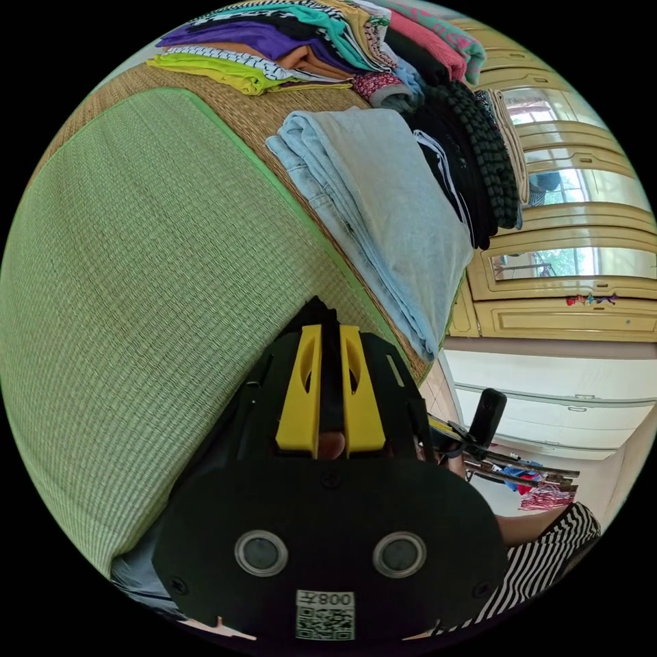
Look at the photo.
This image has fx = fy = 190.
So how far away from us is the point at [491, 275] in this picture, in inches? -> Roughly 36.5 inches.
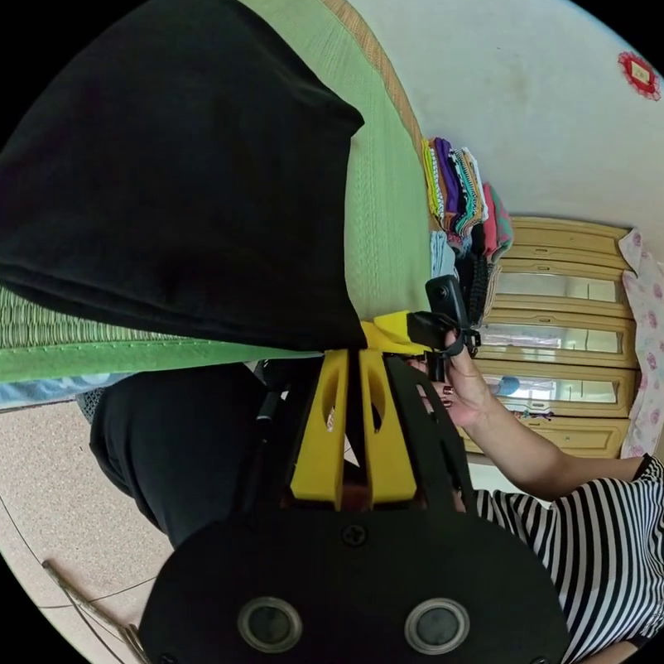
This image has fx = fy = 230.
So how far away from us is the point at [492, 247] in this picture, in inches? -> Roughly 48.2 inches.
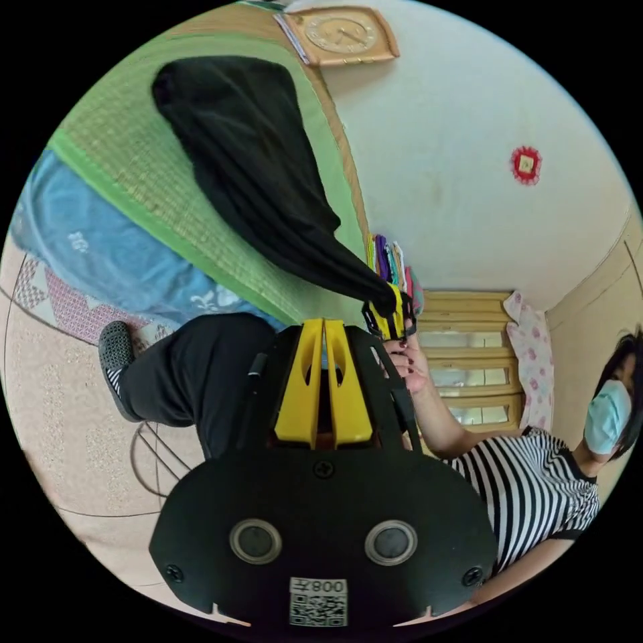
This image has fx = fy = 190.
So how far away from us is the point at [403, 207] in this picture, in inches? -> Roughly 47.5 inches.
